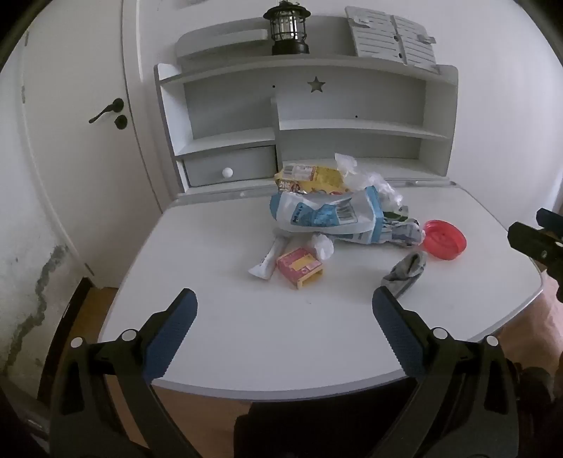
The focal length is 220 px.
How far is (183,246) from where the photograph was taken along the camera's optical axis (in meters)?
0.34

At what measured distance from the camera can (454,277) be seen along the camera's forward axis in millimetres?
236

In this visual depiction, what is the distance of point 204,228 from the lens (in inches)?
14.99

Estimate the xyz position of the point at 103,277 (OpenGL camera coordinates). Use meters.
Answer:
(-1.080, -0.295, -0.951)

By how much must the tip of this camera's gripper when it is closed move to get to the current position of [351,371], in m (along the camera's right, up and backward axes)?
(0.069, -0.105, -0.041)

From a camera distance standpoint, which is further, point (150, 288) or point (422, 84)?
point (422, 84)

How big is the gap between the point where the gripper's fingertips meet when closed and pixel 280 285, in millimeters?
142

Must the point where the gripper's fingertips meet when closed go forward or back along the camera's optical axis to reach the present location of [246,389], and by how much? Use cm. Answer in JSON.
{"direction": "forward", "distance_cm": 3.5}

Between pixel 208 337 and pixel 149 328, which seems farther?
pixel 208 337

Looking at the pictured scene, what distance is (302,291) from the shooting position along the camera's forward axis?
0.26m

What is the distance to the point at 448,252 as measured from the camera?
27.1cm

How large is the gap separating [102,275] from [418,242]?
4.816 feet

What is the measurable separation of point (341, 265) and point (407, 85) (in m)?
0.60

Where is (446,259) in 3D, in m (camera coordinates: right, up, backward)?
(0.254, -0.047, -0.263)

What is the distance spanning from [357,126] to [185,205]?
0.44m

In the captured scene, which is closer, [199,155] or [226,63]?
[226,63]

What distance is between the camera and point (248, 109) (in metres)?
0.52

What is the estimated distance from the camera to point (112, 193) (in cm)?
66.4

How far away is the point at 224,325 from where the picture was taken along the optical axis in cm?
22.5

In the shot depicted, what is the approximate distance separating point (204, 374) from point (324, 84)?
0.66 meters

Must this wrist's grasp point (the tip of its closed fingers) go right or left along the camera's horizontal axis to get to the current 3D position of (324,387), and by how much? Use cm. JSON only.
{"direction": "right", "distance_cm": 4.0}

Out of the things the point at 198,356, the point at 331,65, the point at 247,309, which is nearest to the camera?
the point at 198,356

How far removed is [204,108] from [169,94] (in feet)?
0.43

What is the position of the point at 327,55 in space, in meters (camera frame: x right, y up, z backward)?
(0.091, 0.351, -0.327)

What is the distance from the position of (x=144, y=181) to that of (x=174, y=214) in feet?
1.23

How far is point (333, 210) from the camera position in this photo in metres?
0.28

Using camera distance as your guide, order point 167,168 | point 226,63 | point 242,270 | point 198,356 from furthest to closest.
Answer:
point 167,168
point 226,63
point 242,270
point 198,356
